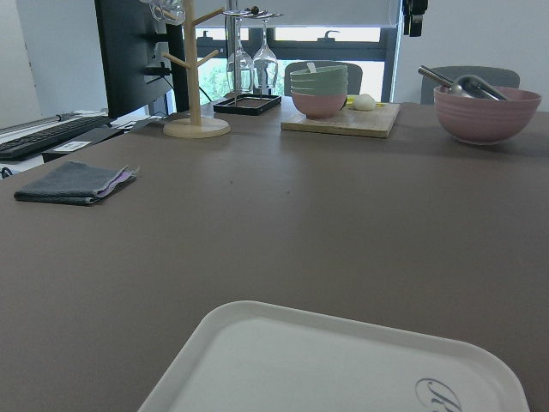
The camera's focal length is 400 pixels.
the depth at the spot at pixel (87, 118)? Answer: 1287 mm from the camera.
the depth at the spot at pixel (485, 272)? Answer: 385 mm from the camera.
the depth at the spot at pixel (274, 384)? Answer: 263 mm from the camera.
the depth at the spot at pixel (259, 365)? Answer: 277 mm from the camera.
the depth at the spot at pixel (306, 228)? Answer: 467 mm from the camera.
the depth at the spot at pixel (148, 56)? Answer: 991 mm from the camera.
